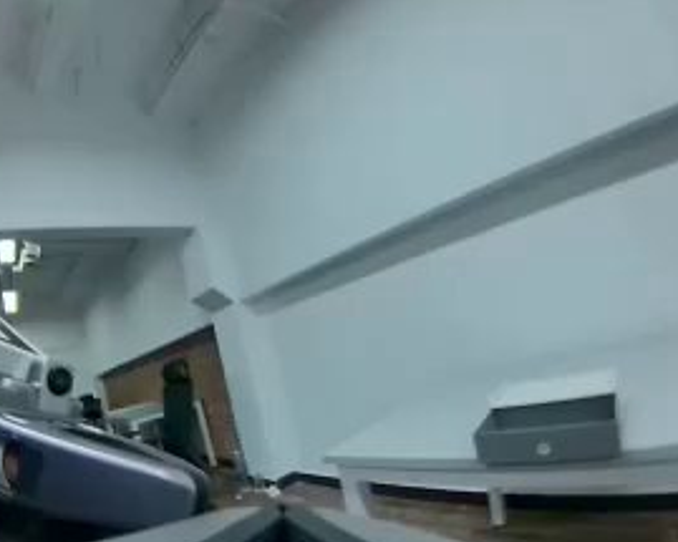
How far away does the box near (545, 417) sit from the point where this was shot? No need to be exact.
approx. 2 feet
What's the depth of the point at (44, 144) in this frame? No need to be exact.
approx. 6 feet
Report the depth value at the point at (538, 23). No need to be exact.
approx. 4 feet
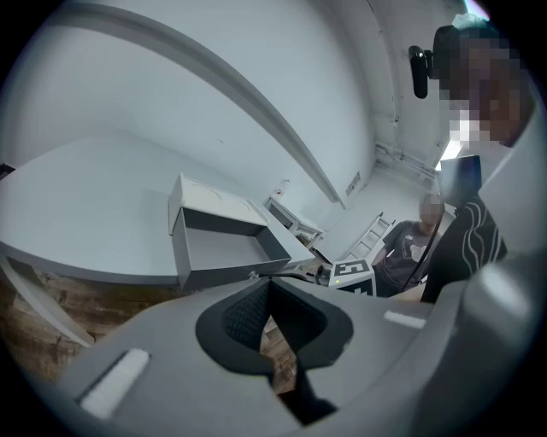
How far away does the drawer near (226, 248) sit from the point where this was shot? No need to be exact.
approx. 1 foot
What's the depth of the point at (350, 240) in this frame? No need to be exact.
approx. 9 feet
Report the depth value at the point at (353, 188). No need to be exact.
approx. 8 feet
